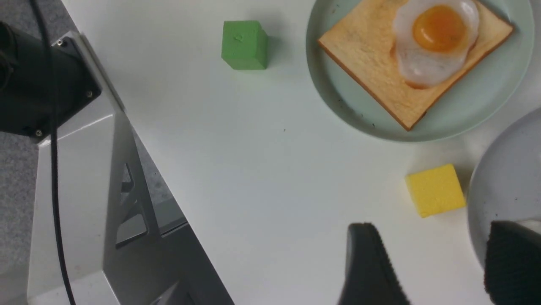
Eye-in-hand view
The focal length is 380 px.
> If I crop a thin strip at a time from the right side, which of the yellow block near 433,184 or the green block near 245,39 stays in the picture longer?
the green block
> Should the camera pan left to bring the yellow block near 433,184 to the centre of the shot?
no
